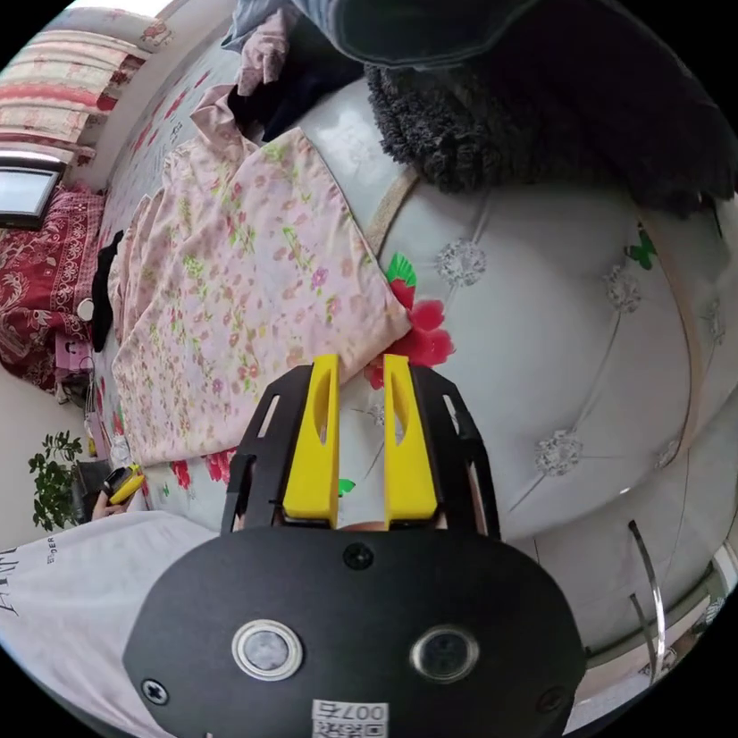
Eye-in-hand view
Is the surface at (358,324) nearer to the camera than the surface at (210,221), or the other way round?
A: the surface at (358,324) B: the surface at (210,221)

A

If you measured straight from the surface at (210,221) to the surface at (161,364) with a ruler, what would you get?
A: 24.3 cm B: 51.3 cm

A

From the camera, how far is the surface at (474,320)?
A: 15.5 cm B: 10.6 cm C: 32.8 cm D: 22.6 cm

A

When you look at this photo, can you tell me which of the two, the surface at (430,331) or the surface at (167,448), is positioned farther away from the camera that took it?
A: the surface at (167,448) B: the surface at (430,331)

A

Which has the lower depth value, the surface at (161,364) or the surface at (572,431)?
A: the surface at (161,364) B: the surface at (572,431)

B

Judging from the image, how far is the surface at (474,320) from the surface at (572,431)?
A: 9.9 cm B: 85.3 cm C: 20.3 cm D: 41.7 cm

A

